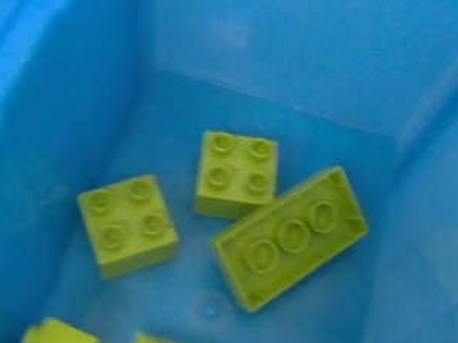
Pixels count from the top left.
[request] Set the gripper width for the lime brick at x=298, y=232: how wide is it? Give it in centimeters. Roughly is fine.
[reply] Measured across, the lime brick at x=298, y=232 comes to 3 cm.
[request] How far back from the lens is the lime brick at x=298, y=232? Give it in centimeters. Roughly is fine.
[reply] The lime brick at x=298, y=232 sits 24 cm from the camera.
